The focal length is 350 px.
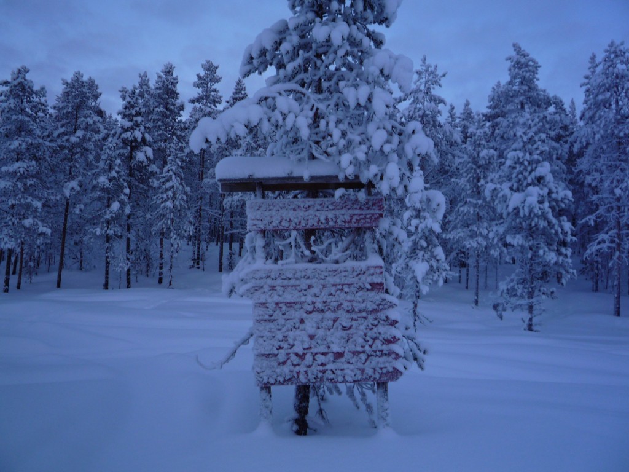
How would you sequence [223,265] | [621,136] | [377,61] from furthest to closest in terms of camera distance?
1. [223,265]
2. [621,136]
3. [377,61]

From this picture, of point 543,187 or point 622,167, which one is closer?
point 543,187

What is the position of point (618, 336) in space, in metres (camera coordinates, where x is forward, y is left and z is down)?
(18.00, -15.77, 5.20)

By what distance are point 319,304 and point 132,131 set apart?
26123 mm

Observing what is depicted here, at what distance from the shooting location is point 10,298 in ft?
64.6

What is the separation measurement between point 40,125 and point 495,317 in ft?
110

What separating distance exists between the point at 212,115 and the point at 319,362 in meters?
27.7

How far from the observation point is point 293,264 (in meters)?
4.68

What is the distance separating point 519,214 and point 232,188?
705 inches

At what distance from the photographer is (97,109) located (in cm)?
3362

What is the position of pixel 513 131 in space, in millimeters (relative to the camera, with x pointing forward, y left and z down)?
(20531, -11778, -6189)

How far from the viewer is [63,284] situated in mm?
28000

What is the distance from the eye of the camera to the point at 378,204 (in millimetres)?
4605

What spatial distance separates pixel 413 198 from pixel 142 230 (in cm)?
2975

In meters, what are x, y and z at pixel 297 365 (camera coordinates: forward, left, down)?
(4.58, 0.22, 1.71)

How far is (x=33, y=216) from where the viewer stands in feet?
76.8

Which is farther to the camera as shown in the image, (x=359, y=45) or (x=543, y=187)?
(x=543, y=187)

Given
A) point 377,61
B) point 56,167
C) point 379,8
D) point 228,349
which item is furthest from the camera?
point 56,167

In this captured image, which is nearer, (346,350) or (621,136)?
(346,350)

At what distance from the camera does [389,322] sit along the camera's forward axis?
15.3 feet

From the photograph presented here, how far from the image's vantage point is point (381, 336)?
15.3ft

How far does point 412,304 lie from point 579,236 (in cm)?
2311

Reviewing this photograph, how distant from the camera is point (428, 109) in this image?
2012cm
